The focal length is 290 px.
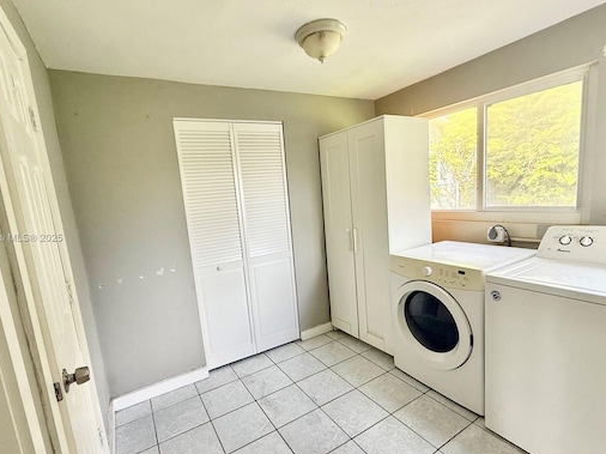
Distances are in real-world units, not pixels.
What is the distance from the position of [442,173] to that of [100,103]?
8.89ft

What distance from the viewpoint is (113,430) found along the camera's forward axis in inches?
68.7

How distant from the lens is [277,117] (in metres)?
2.55

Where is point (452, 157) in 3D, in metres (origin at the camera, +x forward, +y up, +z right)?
(2.58, 0.59, 1.27)

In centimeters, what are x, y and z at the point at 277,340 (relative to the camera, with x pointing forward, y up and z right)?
(267, -107, -25)

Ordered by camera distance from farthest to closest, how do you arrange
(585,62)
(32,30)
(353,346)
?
(353,346) > (585,62) > (32,30)

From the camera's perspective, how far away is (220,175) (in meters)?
2.32

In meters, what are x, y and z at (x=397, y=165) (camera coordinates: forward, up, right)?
(2.22, 0.45, 0.69)

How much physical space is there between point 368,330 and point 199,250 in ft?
5.23

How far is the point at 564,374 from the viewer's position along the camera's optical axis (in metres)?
1.33

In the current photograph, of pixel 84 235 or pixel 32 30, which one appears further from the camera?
pixel 84 235

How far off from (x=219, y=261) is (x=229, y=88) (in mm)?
1385

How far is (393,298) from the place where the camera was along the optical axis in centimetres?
215

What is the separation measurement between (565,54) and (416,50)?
0.84m

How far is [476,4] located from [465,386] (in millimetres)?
2121

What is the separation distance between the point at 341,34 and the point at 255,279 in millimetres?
1869

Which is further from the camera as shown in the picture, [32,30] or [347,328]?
[347,328]

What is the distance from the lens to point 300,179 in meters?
2.69

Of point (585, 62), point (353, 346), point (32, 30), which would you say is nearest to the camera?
point (32, 30)

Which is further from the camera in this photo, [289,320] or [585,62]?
[289,320]

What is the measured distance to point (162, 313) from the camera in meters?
2.12

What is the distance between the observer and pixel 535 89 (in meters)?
2.03

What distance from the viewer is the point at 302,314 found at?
279 centimetres
